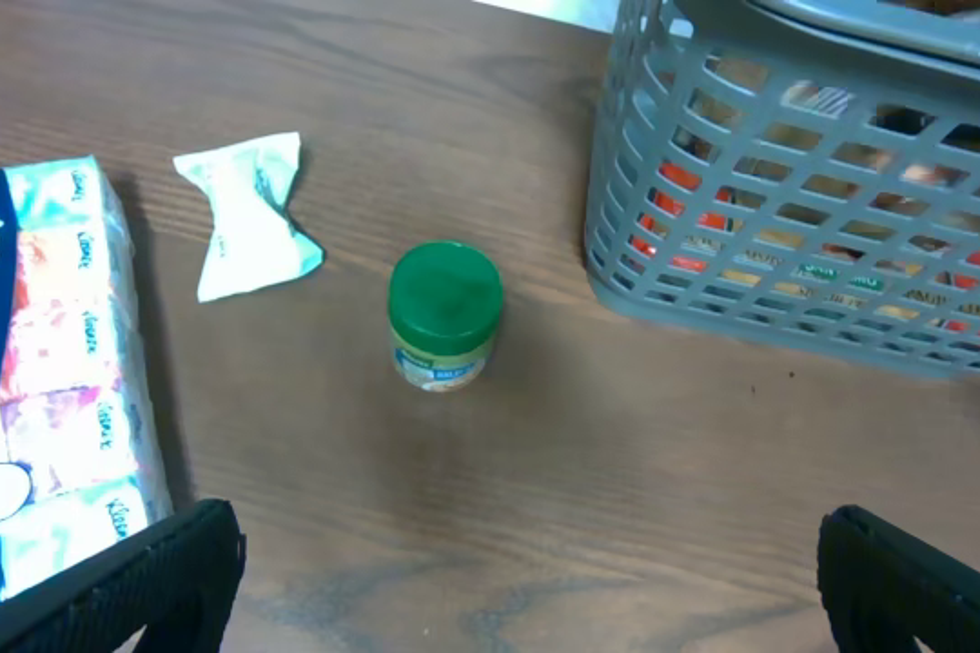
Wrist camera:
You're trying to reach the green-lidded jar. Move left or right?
Horizontally, the green-lidded jar is offset from the gripper to the left.
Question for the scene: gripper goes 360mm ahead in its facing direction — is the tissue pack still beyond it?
No.
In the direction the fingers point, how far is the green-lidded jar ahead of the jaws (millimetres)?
Measured along the approach axis, the fingertips are short of the green-lidded jar by 230mm.
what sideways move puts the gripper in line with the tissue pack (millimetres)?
To line the gripper up with the tissue pack, it needs to move 252mm left.
